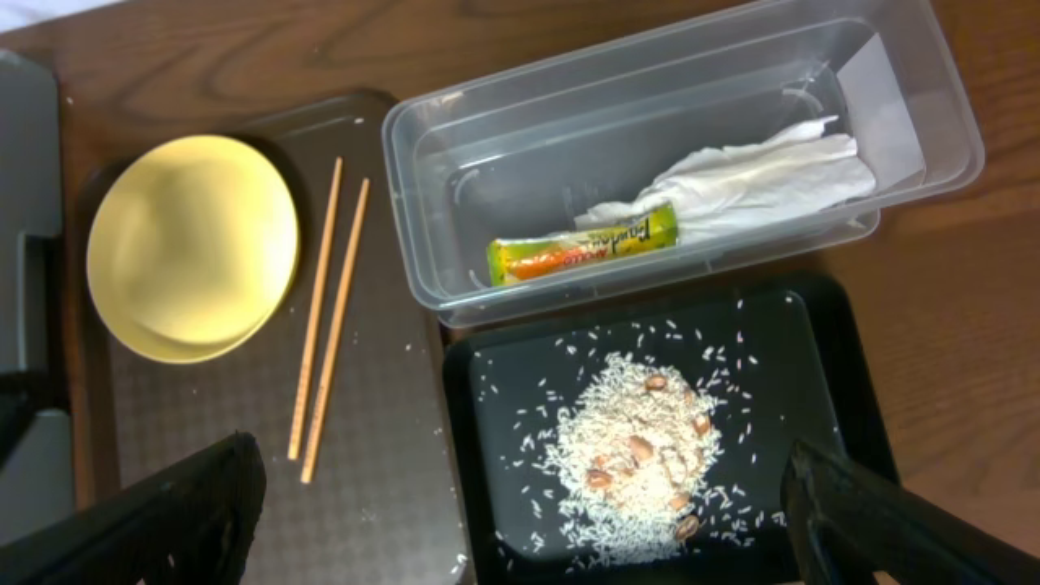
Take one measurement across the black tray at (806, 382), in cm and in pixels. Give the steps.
True size ≈ 28.3 cm
Edge pixels: (462, 488), (878, 413)
Size in pixels = sqrt((878 - 462)^2 + (488 - 413)^2) = 423 px
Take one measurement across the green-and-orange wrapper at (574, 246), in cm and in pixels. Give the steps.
True size ≈ 13.1 cm
Edge pixels: (490, 264), (676, 226)
Size in pixels = sqrt((676 - 490)^2 + (264 - 226)^2) = 190 px
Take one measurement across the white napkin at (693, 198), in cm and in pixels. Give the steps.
True size ≈ 19.3 cm
Edge pixels: (579, 229), (855, 155)
Size in pixels = sqrt((855 - 579)^2 + (229 - 155)^2) = 286 px
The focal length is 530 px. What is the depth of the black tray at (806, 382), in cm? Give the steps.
Depth = focal length * true size / size in pixels = 530 * 28.3 / 423 = 35.5 cm
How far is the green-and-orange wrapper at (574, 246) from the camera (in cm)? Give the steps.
Depth = focal length * true size / size in pixels = 530 * 13.1 / 190 = 36.5 cm
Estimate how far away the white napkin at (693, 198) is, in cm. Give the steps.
Depth = focal length * true size / size in pixels = 530 * 19.3 / 286 = 35.8 cm
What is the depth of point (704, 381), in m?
0.370
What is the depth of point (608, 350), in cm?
38.2
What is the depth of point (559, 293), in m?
0.389
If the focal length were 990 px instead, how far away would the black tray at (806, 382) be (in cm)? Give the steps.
Depth = focal length * true size / size in pixels = 990 * 28.3 / 423 = 66.2 cm
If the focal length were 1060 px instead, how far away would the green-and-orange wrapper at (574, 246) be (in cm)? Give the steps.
Depth = focal length * true size / size in pixels = 1060 * 13.1 / 190 = 73.1 cm
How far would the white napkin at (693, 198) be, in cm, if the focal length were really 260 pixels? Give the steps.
Depth = focal length * true size / size in pixels = 260 * 19.3 / 286 = 17.5 cm
